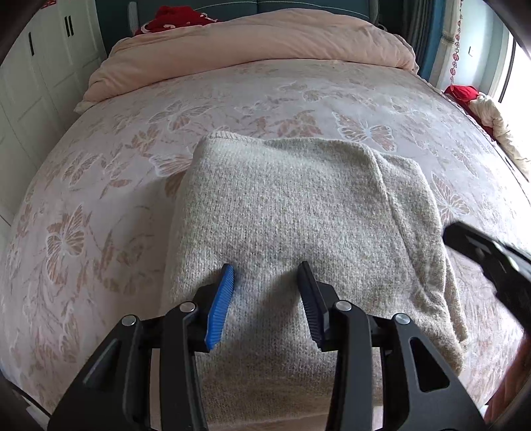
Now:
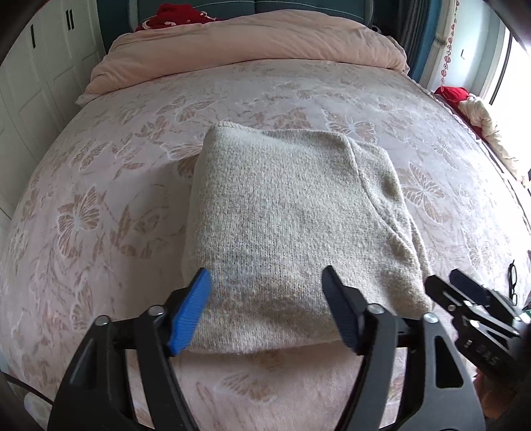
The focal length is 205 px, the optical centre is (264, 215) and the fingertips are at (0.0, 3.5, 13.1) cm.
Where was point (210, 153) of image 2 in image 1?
[194, 175]
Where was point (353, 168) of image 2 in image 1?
[381, 191]
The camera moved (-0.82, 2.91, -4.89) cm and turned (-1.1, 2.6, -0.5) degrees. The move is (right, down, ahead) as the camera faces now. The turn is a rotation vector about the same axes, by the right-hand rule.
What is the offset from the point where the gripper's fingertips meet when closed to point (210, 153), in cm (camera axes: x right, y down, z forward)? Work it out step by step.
Match in image 1: (194, 175)
Lens distortion: small
Without the rotation = (194, 175) rotated by (1.1, -2.6, 0.5) degrees = (184, 170)
Shift in x = 184 - 210 = -26 px
Pixels from centre = 184 - 264 = -80 px
Depth = (focal length · move right - pixels from centre · move ahead) / shift = (205 · (-0.82) - (-80) · (-4.89)) / (-26) = (-168.1 - 391.2) / (-26) = -559.3 / (-26) = 21.5 cm
Right of the camera ≈ -6.0 cm
Down from the camera ≈ -7.0 cm
From the fingertips = (right, down, depth) - fingertips = (-6.0, -7.0, 21.5) - (0.0, 3.5, 13.1) = (-6.0, -10.5, 8.4) cm
Between the fingers? no
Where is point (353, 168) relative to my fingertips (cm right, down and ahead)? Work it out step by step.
Match in image 1: (381, 191)
Lens distortion: too large to triangulate
Depth ≈ 20.4 cm
Right of the camera ≈ 9.7 cm
Down from the camera ≈ -5.2 cm
From the fingertips = (right, down, depth) - fingertips = (9.7, -5.2, 20.4) - (0.0, 3.5, 13.1) = (9.7, -8.7, 7.3) cm
Between the fingers? no
